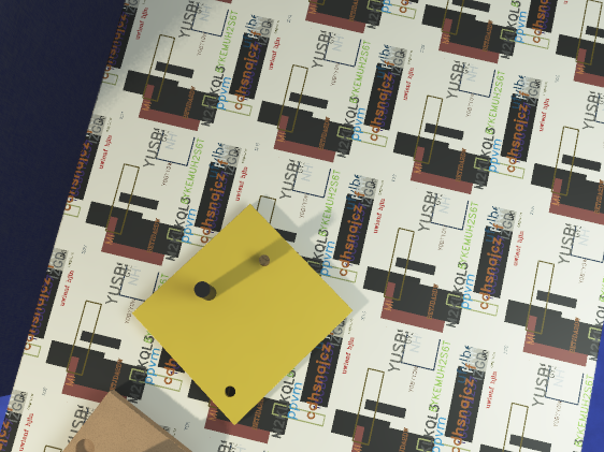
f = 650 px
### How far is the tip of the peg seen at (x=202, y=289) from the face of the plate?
60mm.

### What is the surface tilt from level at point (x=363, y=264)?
0 deg.

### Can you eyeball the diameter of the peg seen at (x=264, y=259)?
12mm.

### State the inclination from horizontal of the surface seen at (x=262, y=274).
0 deg.

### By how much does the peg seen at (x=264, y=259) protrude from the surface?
12mm.

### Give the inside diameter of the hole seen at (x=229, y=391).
12mm.

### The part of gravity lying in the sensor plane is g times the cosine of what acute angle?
80 deg.

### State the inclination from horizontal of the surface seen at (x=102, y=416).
0 deg.

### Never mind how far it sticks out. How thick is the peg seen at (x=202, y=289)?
16mm.

